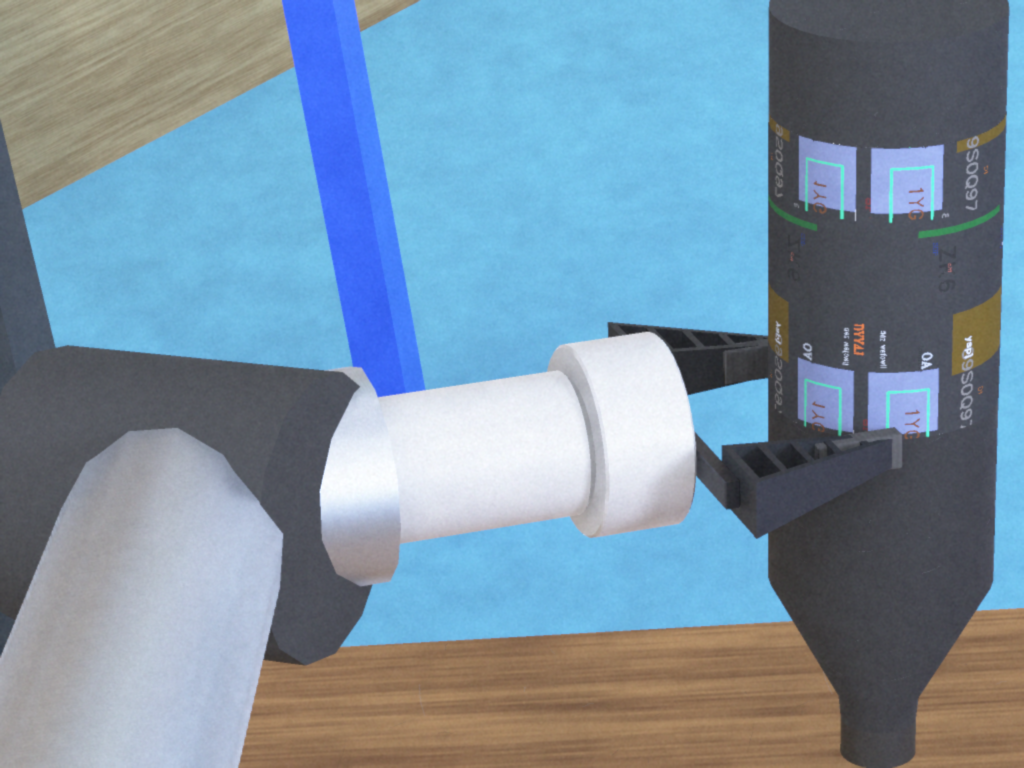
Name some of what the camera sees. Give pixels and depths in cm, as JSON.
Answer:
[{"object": "bottle", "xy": [887, 333], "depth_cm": 138.7}]

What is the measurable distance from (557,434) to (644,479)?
0.118ft

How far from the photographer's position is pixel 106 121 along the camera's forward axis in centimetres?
395.3

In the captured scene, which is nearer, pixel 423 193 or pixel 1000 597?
pixel 1000 597

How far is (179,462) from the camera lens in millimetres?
1291

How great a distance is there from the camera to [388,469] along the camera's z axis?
4.428 feet

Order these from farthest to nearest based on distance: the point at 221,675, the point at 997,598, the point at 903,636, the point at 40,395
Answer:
the point at 997,598 > the point at 903,636 > the point at 40,395 > the point at 221,675

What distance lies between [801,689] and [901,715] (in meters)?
0.158

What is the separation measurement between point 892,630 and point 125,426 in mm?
311

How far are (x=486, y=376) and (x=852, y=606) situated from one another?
2.069 metres

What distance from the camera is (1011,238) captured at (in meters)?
3.571

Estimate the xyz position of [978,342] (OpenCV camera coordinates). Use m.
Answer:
(0.174, -0.015, 1.404)

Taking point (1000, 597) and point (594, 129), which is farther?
point (594, 129)

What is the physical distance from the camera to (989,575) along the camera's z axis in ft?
4.778

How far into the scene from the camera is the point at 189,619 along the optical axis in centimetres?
117.0

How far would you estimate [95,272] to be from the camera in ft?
12.382

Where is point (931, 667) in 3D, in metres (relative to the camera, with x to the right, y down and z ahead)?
(0.163, 0.110, 1.468)

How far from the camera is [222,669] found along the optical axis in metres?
1.162
